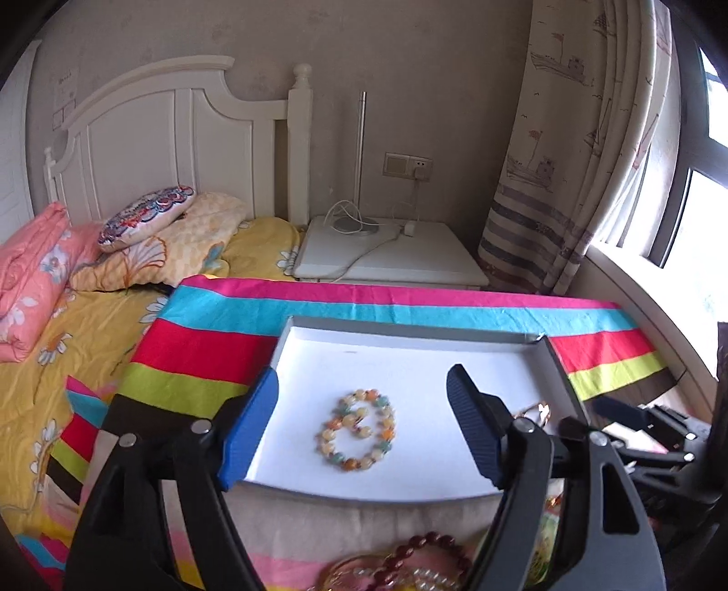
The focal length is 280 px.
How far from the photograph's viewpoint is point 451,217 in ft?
3.38

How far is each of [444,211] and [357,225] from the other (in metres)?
0.36

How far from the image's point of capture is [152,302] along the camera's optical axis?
558 mm

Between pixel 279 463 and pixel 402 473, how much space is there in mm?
93

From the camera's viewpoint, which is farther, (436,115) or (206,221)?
(436,115)

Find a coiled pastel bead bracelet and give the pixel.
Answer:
(357, 430)

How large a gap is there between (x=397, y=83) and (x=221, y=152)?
0.65m

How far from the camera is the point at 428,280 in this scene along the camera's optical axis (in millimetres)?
707

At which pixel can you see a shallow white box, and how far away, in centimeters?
(409, 329), 28.0 centimeters

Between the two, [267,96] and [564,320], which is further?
[267,96]

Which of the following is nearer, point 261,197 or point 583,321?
point 583,321

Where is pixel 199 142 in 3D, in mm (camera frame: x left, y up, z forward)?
(581, 557, 756)

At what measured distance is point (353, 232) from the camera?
0.86 meters

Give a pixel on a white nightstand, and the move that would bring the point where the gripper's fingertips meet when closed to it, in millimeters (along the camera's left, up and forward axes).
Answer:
(391,254), offset (-79, 161, 646)

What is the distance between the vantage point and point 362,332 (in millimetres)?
281

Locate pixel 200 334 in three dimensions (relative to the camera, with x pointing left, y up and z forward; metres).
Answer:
(0.184, -0.040, 0.278)

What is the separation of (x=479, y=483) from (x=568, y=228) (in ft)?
2.20

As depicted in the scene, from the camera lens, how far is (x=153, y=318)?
51.5cm

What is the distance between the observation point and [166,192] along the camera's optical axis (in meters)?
0.69

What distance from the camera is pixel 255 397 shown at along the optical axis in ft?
0.29
